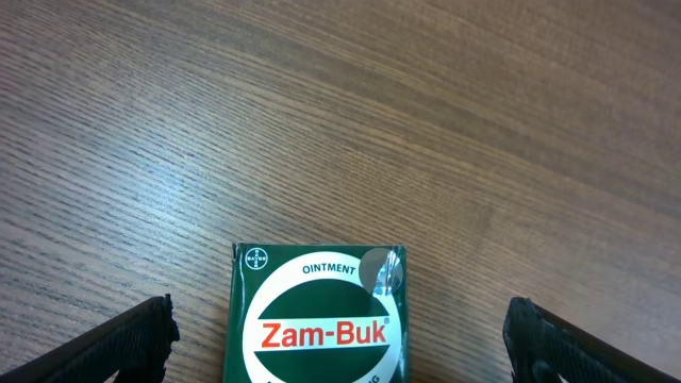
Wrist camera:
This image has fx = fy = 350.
[request] Report the depth value at the spot at column 155, row 118. Answer in a sentence.
[reply] The image puts the spot at column 155, row 118 at a depth of 15.0 centimeters.
[request] From where this photo was taken, how far away is the spot at column 602, row 281? Answer in a sentence.
[reply] Judging by eye, the spot at column 602, row 281 is 17.2 centimeters from the camera.
[request] Answer this for the image: the spot at column 374, row 214 closer to the camera than the spot at column 416, row 39? (Y/N)
[reply] Y
[request] What distance separates the spot at column 21, row 181 from the camera? Answer in a sentence.
[reply] From where the picture was taken, the spot at column 21, row 181 is about 13.5 centimeters away.
[request] need distance the spot at column 471, row 332 to the spot at column 374, row 214
Answer in a sentence.
[reply] Going straight from the spot at column 471, row 332 to the spot at column 374, row 214 covers 6.9 centimeters.
[request] Compute the depth of the spot at column 85, row 286 in camera coordinates. Answer in a sentence.
[reply] The spot at column 85, row 286 lies at roughly 13.0 centimeters from the camera.
[request] Distance between the spot at column 21, row 181 and the spot at column 85, row 286 please
Answer in a sentence.
[reply] The distance separating the spot at column 21, row 181 and the spot at column 85, row 286 is roughly 5.0 centimeters.
